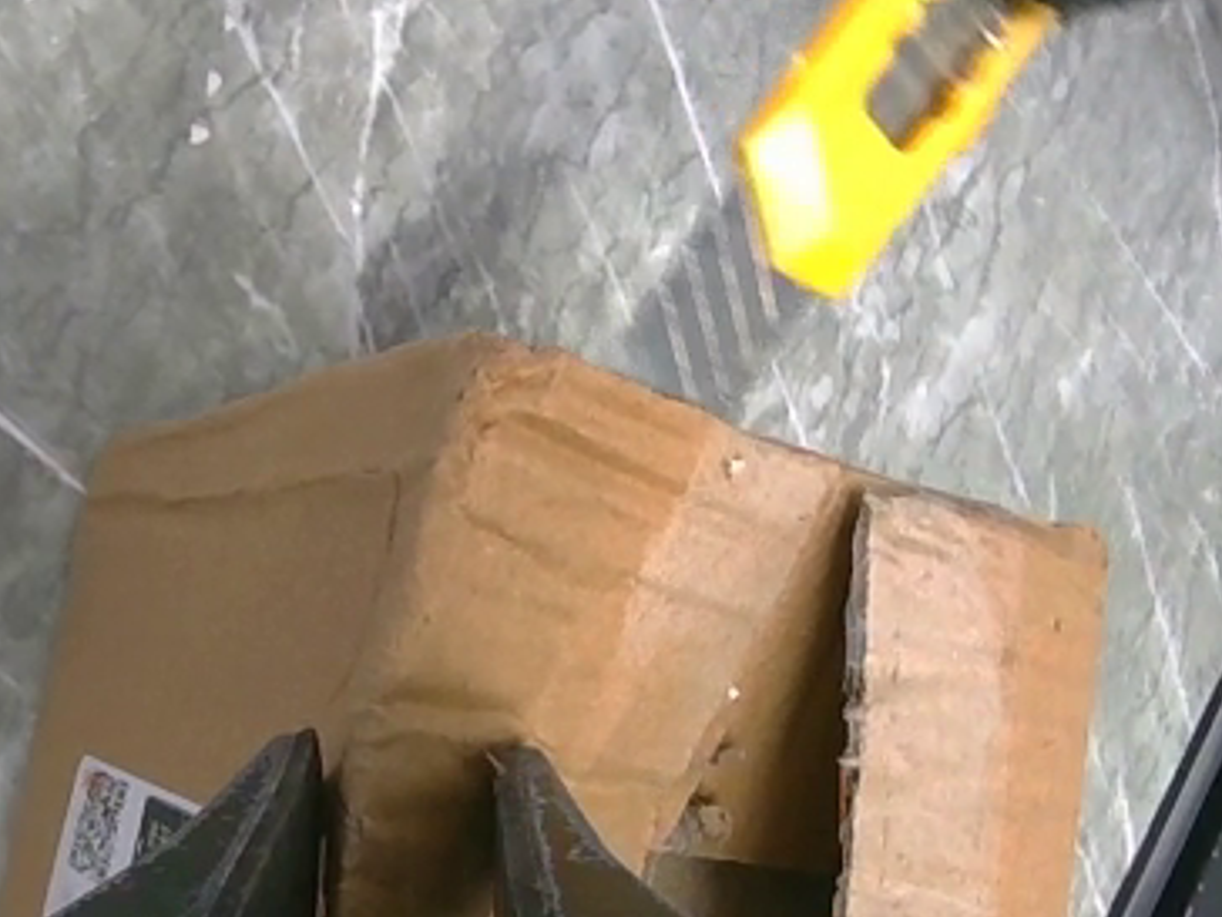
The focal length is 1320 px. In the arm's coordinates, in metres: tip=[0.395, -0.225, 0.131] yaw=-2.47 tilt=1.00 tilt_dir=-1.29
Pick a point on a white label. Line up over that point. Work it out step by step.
White label: pixel (105, 811)
Where the gripper would land: (406, 772)
Offset right in the image ≈ -0.017 m
Offset up in the image ≈ -0.011 m
Image right, in the arm's axes = (cos(yaw), sin(yaw)) = (cos(-2.47), sin(-2.47)) = (-0.783, -0.622)
Image up, in the arm's axes = (-sin(yaw), cos(yaw)) = (0.622, -0.783)
Move = offset right × image right + offset up × image up = -0.017 × (-0.783, -0.622) + (-0.011) × (0.622, -0.783) = (0.006, 0.019) m
Goal = tip + move = (0.395, -0.225) + (0.006, 0.019) = (0.401, -0.206) m
Distance to move = √(0.006² + 0.019²) = 0.01992 m
Lined up already (within 0.02 m)? 0.01992 < 0.02, so yes
